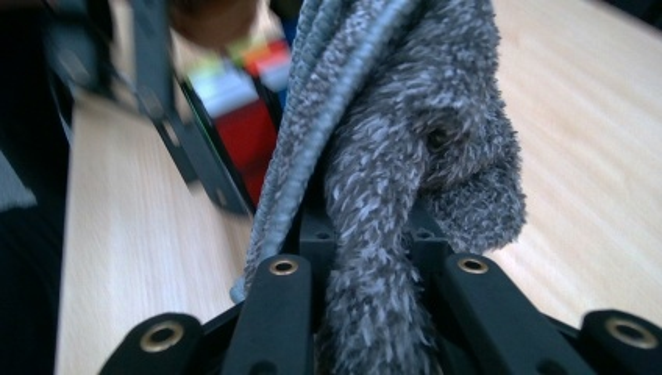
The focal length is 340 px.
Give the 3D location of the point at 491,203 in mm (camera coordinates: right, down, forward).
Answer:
(50, 5, 105)

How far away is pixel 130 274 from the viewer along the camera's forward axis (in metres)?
0.176

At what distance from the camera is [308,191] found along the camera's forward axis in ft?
0.304

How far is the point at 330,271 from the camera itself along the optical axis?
3.03 inches

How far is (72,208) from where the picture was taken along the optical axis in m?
0.197

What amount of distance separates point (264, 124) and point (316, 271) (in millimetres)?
64

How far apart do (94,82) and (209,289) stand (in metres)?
0.112

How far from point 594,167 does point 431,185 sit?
0.745 ft

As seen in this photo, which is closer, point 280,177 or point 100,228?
point 280,177

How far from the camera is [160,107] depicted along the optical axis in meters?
0.104

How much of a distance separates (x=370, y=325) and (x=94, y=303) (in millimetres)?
162

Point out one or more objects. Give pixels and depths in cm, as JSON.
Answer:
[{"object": "soft grey cloth", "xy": [406, 157], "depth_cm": 8.2}]

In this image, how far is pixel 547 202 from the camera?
225 mm

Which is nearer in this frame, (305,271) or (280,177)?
(305,271)

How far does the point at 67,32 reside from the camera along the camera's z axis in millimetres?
96

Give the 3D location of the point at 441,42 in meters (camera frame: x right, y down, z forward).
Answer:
(0.026, -0.034, 0.081)

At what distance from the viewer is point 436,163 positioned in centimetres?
9.0

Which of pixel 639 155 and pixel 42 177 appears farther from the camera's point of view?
pixel 42 177
